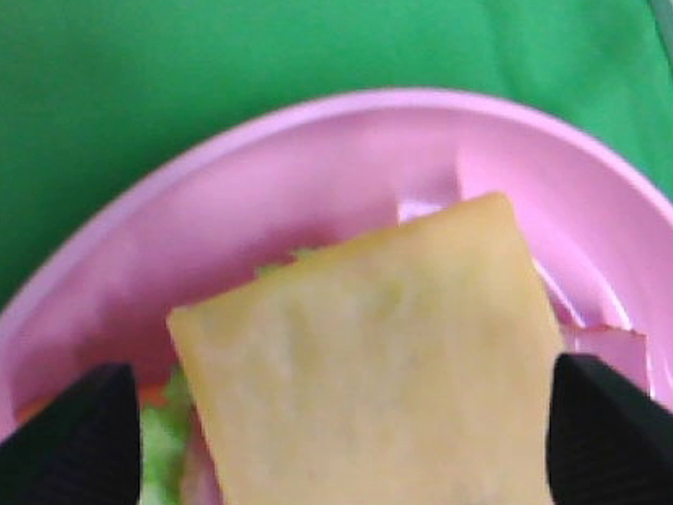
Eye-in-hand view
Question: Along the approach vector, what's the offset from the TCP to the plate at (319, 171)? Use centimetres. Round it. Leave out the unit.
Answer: 6

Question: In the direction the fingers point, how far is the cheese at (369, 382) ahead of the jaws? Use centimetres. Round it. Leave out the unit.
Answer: 4

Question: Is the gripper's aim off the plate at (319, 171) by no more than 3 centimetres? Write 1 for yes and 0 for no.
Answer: 1

